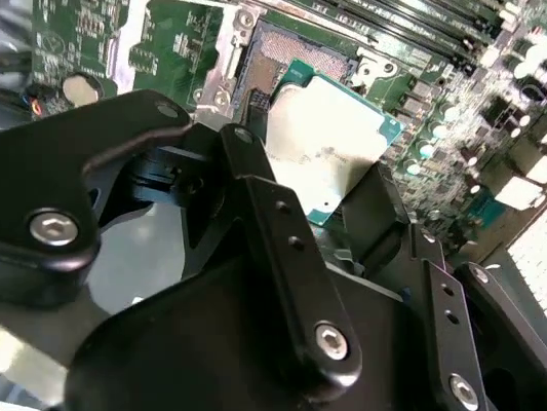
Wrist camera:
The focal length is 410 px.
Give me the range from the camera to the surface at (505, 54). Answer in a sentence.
The surface at (505, 54) appears at a camera distance of 22.1 cm.
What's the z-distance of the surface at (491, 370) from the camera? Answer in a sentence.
The surface at (491, 370) has a depth from the camera of 10.5 cm.
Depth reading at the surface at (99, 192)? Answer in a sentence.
The surface at (99, 192) appears at a camera distance of 8.7 cm.
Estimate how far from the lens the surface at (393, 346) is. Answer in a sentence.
By my estimate, the surface at (393, 346) is 8.2 cm from the camera.
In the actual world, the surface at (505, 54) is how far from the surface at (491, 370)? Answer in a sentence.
The distance from the surface at (505, 54) to the surface at (491, 370) is 18.6 cm.
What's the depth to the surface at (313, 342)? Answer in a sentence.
The camera is separated from the surface at (313, 342) by 6.4 cm.
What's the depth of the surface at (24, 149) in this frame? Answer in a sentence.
The distance from the camera to the surface at (24, 149) is 7.5 cm.
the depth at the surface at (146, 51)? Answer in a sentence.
The photo places the surface at (146, 51) at a depth of 23.3 cm.
